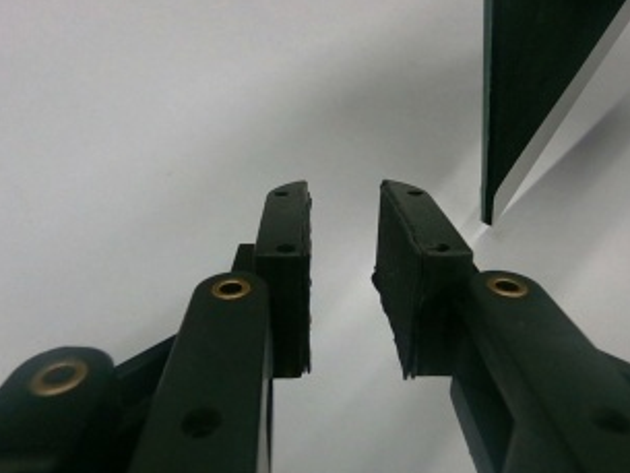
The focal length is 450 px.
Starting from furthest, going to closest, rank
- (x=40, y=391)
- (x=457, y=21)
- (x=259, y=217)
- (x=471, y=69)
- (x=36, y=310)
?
(x=457, y=21) > (x=471, y=69) > (x=259, y=217) > (x=36, y=310) > (x=40, y=391)

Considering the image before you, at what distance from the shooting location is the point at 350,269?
0.184 metres

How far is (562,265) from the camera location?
0.198 meters

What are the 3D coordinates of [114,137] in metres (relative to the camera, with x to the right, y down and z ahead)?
(-0.093, -0.046, 0.209)

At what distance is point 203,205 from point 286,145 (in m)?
0.053

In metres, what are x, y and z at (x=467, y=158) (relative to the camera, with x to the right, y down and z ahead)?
(0.078, -0.040, 0.230)

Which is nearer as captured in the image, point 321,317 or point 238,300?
point 238,300

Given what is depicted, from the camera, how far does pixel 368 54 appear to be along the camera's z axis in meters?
0.270

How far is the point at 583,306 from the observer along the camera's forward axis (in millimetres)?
187

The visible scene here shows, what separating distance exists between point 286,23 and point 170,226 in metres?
0.163

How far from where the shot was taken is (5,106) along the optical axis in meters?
0.211

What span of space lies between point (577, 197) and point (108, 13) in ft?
0.913

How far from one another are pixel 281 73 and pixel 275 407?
0.588 feet

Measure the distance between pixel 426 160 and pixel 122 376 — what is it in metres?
0.187

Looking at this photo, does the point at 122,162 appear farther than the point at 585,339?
Yes

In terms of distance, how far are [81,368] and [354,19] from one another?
0.283 meters

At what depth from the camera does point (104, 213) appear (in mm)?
184

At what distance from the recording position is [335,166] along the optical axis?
8.47 inches

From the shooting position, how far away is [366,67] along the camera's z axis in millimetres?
263

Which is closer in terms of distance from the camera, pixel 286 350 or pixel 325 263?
pixel 286 350

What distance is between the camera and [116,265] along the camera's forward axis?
172 millimetres

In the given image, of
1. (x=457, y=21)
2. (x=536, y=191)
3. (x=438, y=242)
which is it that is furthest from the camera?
(x=457, y=21)

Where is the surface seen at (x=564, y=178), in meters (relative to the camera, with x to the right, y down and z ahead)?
(0.129, -0.030, 0.230)
